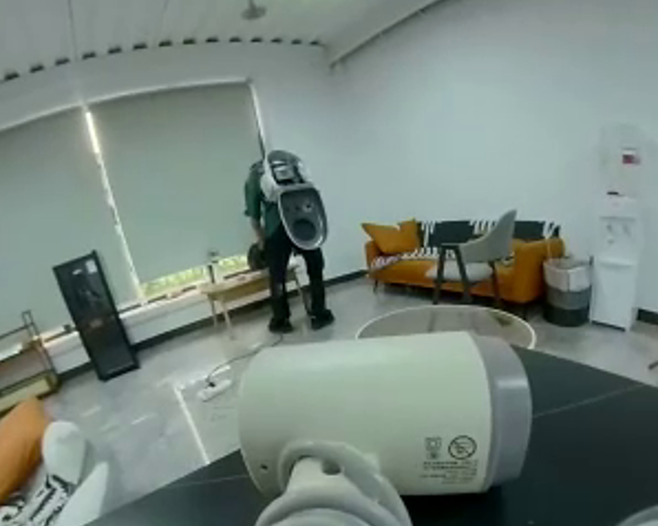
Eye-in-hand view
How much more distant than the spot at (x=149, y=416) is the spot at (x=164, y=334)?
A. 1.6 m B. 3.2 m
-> A
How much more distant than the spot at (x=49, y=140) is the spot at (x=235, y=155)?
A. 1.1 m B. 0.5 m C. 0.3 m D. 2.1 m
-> A
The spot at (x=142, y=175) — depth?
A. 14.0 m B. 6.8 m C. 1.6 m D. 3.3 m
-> D
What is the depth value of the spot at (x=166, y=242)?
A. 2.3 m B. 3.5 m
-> B
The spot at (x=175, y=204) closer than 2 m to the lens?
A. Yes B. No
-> B
